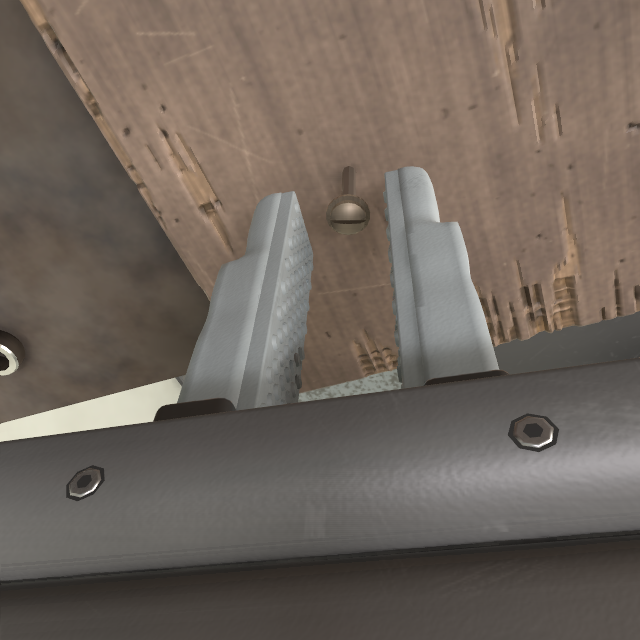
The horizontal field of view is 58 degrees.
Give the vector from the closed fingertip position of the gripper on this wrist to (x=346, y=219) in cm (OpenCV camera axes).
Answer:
(0.0, 0.2, -0.2)

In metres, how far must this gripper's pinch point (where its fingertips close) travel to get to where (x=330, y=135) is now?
0.03

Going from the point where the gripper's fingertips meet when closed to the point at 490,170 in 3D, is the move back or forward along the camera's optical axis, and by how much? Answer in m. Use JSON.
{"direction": "forward", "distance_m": 0.018}

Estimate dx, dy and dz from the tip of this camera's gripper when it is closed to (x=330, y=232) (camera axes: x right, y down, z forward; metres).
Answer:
(-0.004, -0.001, 0.034)

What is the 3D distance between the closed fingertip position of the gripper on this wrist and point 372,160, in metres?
0.03

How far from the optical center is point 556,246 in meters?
0.18

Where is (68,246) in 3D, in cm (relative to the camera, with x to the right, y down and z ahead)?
(-10.0, -2.9, 23.1)

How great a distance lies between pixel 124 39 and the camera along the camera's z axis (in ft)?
0.49

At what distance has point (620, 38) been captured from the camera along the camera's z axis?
14.5 centimetres

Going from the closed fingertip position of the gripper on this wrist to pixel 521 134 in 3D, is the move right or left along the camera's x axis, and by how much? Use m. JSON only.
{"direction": "right", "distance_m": 0.049}

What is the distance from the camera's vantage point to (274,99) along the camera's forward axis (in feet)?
0.52

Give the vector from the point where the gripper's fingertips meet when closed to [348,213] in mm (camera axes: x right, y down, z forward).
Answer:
(0, 0, -3)

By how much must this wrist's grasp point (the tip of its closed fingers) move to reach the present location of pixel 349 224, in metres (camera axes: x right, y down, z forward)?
(0.001, 0.003, -0.002)

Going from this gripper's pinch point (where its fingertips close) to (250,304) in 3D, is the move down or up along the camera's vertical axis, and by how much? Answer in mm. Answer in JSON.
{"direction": "down", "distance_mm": 24}

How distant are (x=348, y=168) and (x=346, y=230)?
28 mm

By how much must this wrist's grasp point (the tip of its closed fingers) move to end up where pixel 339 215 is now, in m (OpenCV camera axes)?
(-0.002, 0.001, -0.003)

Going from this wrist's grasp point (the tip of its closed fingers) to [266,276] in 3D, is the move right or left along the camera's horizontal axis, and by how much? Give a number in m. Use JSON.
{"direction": "left", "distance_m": 0.018}

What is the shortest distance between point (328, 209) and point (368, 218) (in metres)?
0.01

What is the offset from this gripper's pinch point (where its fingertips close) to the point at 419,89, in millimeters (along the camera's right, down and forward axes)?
(20, -34, 5)
